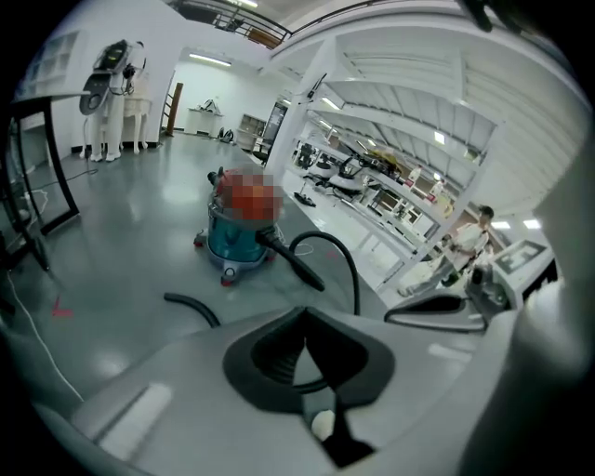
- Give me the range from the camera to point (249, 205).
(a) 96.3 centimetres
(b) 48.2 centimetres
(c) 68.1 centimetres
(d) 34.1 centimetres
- b
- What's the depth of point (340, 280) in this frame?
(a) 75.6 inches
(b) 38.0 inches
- b
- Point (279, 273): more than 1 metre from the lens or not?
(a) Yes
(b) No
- b
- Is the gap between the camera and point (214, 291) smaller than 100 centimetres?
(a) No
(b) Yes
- b
